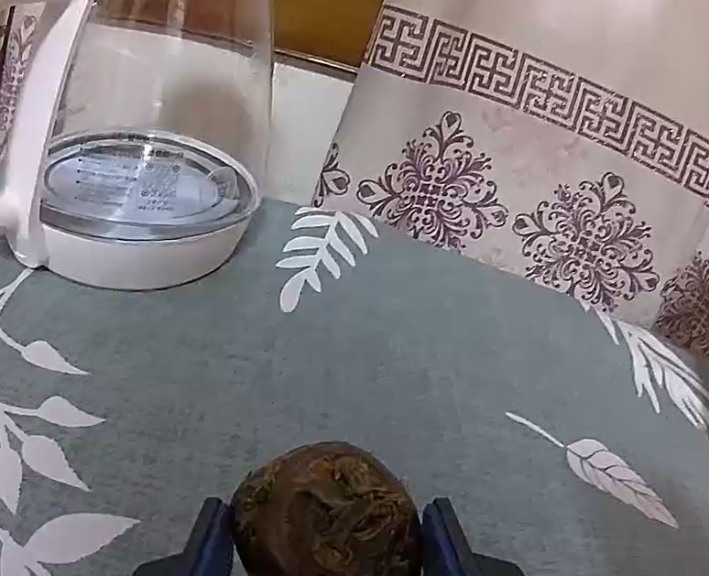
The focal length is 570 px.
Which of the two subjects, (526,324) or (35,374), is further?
(526,324)

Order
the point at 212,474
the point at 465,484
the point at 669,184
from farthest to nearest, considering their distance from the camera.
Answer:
the point at 669,184
the point at 465,484
the point at 212,474

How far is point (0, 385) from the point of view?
0.189 m

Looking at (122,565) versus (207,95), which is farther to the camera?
(207,95)

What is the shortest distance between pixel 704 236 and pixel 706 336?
0.357ft

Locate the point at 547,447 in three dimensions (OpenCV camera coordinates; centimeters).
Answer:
(10.0, 7.9, 27.0)

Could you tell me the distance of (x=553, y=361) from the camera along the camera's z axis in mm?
351

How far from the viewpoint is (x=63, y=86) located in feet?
0.730

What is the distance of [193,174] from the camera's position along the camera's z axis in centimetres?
28.5

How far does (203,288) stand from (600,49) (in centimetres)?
37.3

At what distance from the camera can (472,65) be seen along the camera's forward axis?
0.423 metres

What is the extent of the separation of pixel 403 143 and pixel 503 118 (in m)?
0.095

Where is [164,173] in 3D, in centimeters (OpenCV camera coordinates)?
(-9.6, -6.1, 27.4)

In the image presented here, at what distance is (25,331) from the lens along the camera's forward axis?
0.221 metres

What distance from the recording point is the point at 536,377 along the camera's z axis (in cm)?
32.5

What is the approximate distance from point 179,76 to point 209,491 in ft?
0.644

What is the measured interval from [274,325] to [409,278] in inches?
4.76

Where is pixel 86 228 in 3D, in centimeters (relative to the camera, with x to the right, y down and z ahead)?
(-13.3, -3.3, 25.9)

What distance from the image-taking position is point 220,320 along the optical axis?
27.8 centimetres

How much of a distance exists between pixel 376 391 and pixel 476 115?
28.2 cm

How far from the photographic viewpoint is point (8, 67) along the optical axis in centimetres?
42.2

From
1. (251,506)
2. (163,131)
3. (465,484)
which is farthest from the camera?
(163,131)

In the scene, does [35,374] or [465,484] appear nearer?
[35,374]
